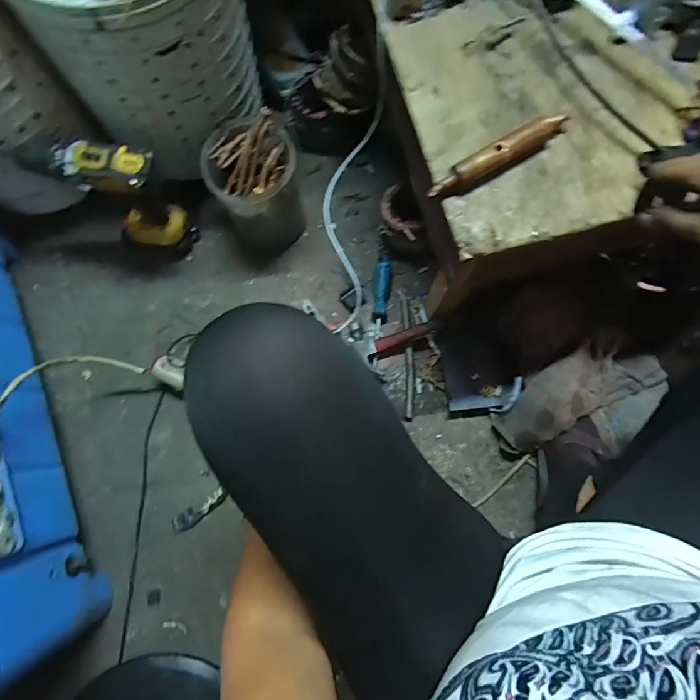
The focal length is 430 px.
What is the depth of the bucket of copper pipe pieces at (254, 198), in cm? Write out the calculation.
Edges: (227, 122), (289, 247)
True size ≈ 22.9 cm
Size in pixels = sqrt((289 - 227)^2 + (247 - 122)^2) = 140 px
Distance from the camera = focal length * true size / size in pixels = 430 * 22.9 / 140 = 70.3 cm
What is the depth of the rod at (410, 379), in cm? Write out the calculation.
Edges: (410, 347), (410, 421)
True size ≈ 12.5 cm
Size in pixels = 421 - 347 = 74 px
Distance from the camera = focal length * true size / size in pixels = 430 * 12.5 / 74 = 72.6 cm
